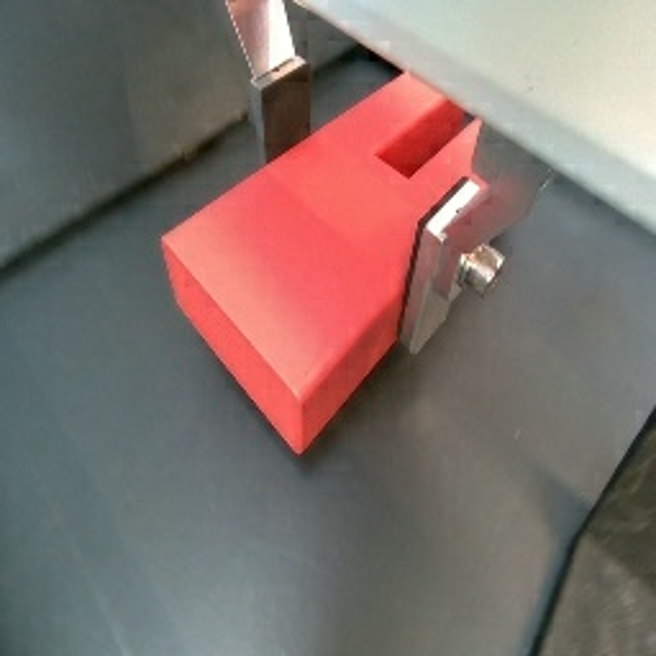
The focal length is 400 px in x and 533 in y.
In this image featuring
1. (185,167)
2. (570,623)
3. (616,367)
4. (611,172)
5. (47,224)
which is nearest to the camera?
(611,172)

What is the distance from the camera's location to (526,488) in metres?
0.127

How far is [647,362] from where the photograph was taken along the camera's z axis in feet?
0.496

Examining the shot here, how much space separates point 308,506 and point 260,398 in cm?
2.9

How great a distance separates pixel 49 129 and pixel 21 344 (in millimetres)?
73

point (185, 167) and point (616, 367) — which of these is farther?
point (185, 167)

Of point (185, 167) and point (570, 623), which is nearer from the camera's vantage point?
point (570, 623)

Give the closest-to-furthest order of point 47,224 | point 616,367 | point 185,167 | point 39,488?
point 39,488 < point 616,367 < point 47,224 < point 185,167

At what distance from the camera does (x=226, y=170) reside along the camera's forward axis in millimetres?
210

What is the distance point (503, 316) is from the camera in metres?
0.162

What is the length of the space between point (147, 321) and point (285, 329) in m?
0.075

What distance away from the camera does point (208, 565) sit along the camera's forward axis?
115 mm

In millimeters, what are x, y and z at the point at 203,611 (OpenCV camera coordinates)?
(-32, 58, 109)

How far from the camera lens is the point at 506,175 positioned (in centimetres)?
9.9

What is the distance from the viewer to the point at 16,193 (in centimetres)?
16.6

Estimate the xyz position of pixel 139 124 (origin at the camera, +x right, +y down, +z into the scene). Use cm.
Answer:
(-8.7, -7.5, 19.3)

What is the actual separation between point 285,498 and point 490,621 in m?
0.063

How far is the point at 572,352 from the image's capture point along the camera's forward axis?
154 millimetres

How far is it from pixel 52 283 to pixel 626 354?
0.766 feet

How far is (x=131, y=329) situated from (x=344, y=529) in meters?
0.100

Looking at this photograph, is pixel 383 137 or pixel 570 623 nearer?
pixel 570 623

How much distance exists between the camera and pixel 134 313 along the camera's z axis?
161mm

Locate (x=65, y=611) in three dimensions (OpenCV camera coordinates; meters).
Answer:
(-0.070, 0.057, 0.108)
